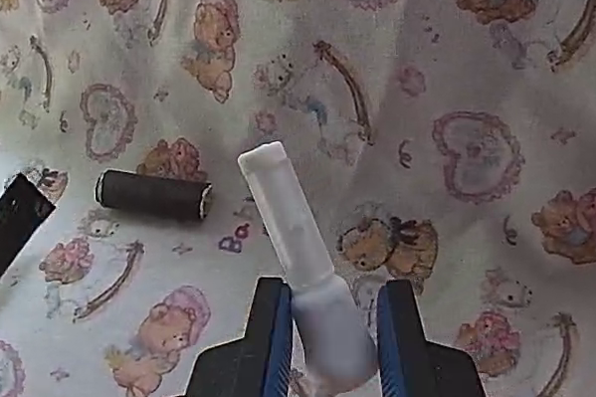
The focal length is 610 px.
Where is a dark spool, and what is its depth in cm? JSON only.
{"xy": [153, 197], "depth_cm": 24.1}
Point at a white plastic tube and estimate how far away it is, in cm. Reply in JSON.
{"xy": [300, 257], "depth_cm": 11.8}
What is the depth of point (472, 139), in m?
0.204
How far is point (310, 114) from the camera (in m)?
0.225
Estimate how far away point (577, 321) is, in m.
0.194
